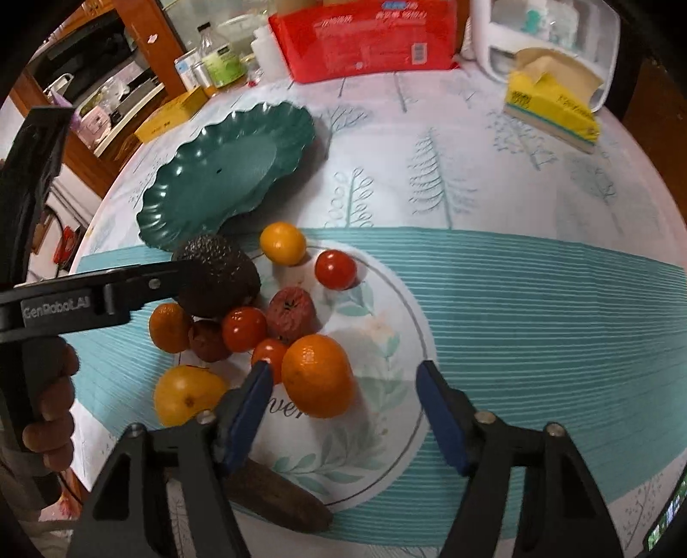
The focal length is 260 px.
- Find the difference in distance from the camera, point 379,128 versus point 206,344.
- Approx. 0.087 m.
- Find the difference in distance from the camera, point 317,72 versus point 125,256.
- Approx. 0.053 m.
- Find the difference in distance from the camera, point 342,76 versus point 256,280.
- Approx. 0.154 m.
